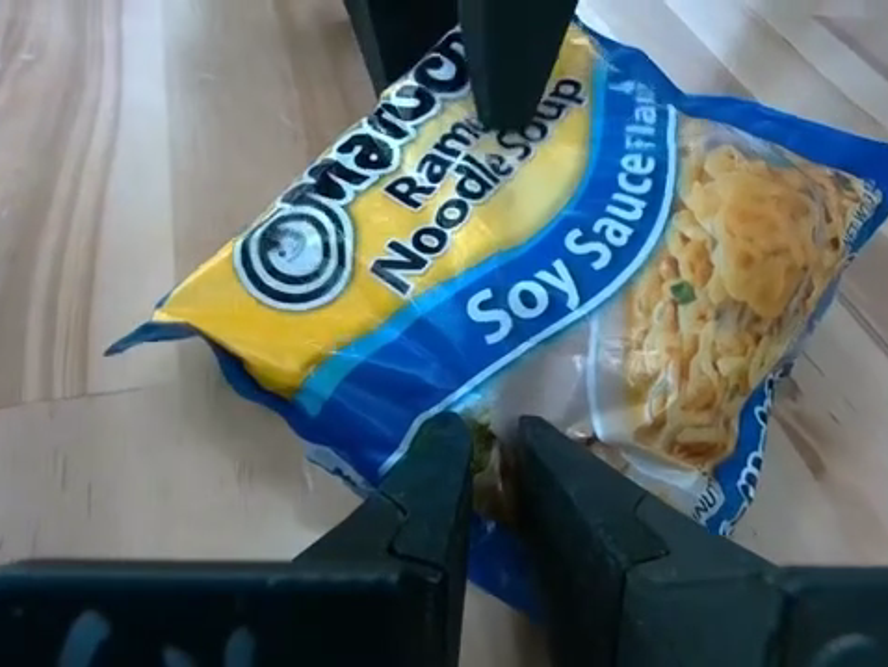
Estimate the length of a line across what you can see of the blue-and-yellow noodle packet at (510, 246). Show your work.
Physical size ≈ 9.8 cm
Edges: (340, 139), (768, 409)
Apparent size = √((768 - 340)² + (409 - 139)²) = 506 px
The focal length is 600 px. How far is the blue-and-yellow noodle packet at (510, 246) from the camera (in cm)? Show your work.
Distance from the camera = focal length · physical size / apparent size = 600 · 9.8 / 506 = 11.6 cm
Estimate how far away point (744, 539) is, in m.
0.12
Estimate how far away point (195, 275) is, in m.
0.10
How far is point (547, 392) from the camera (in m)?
0.10
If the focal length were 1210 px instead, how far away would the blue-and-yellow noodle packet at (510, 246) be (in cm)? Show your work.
Distance from the camera = focal length · physical size / apparent size = 1210 · 9.8 / 506 = 23.4 cm
